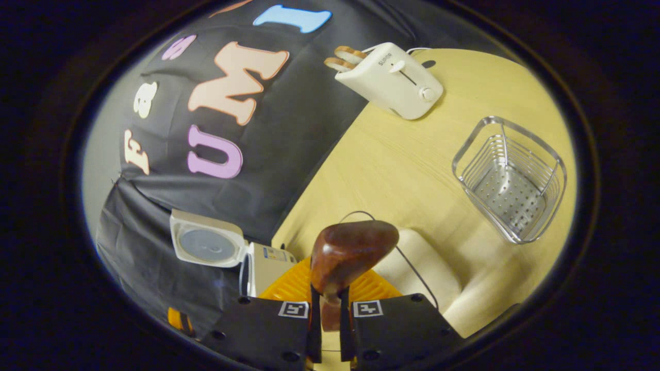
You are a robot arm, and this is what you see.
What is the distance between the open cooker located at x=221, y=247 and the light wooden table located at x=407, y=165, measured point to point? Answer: approx 53.6 centimeters
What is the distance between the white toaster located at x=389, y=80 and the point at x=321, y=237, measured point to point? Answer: approx 28.7 centimeters
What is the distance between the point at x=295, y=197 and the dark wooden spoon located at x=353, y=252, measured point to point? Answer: approx 77.6 centimeters
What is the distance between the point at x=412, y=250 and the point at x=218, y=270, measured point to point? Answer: approx 105.1 centimeters
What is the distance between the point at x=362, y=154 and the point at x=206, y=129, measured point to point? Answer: approx 63.7 centimeters
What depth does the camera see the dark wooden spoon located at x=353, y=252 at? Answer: The depth is 6.4 centimeters.
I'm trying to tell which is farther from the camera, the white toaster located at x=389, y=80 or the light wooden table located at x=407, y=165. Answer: The light wooden table sits farther back.
